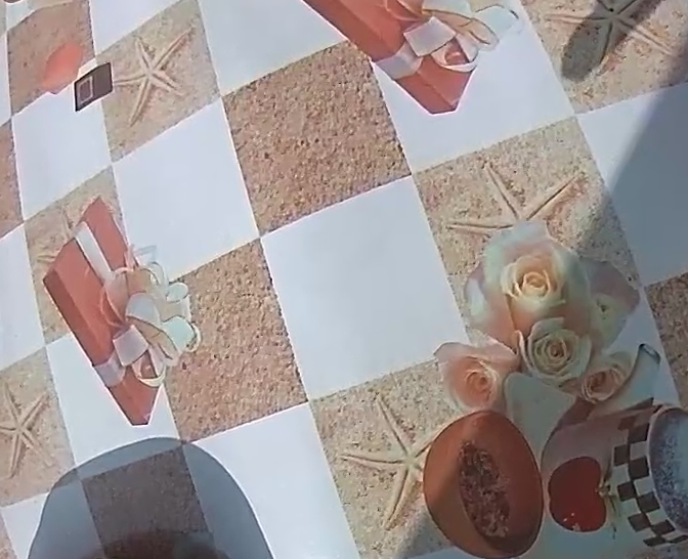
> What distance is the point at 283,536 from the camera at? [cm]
23.2cm.
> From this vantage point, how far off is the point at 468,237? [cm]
22.4cm.
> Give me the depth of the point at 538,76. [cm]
22.2cm.
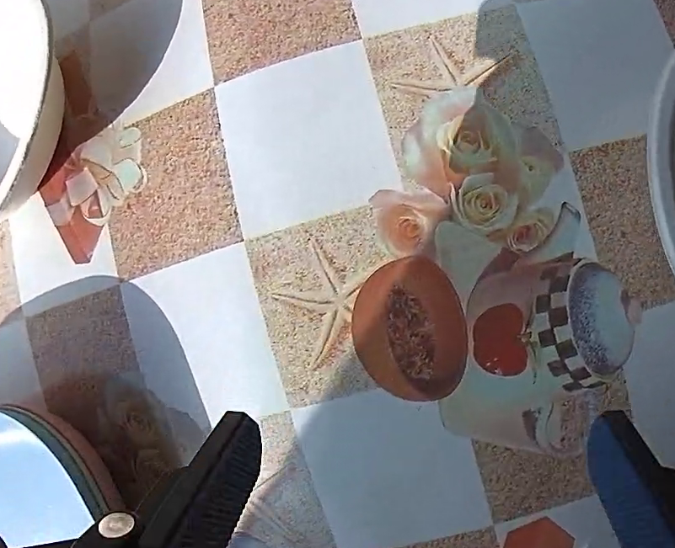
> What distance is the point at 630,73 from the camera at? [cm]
17.5cm.
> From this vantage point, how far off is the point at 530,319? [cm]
18.2cm.
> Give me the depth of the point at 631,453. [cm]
8.2cm.
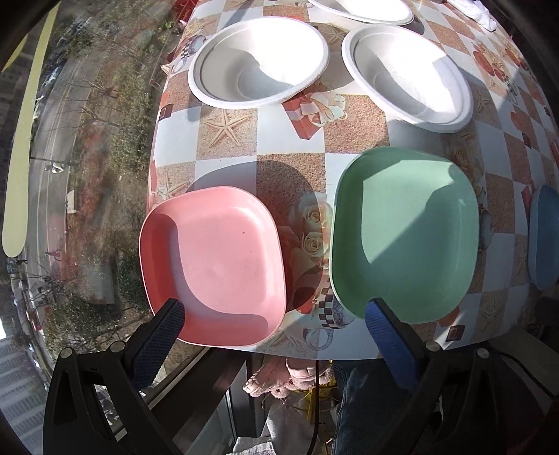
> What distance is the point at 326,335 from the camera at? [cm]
18.5cm.
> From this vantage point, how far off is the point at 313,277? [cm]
18.5cm.
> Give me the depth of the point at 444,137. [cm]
14.2cm.
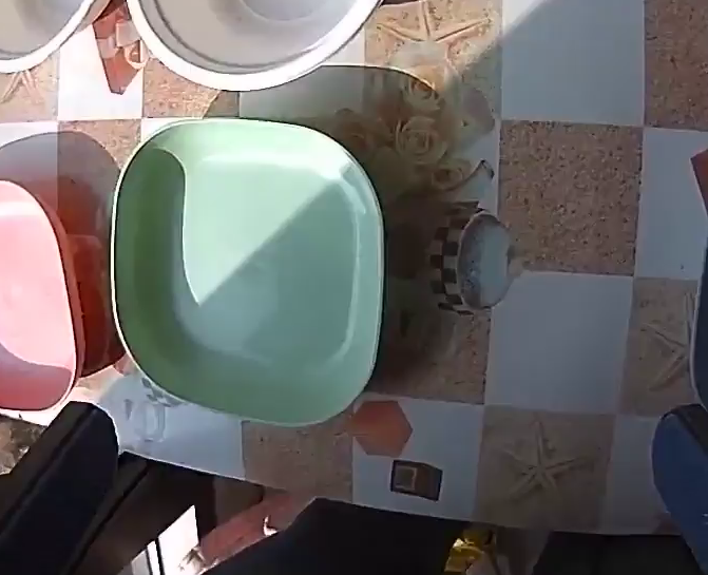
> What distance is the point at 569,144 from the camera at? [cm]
27.1cm.
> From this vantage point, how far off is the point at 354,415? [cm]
32.7cm.
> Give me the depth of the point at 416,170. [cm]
29.4cm.
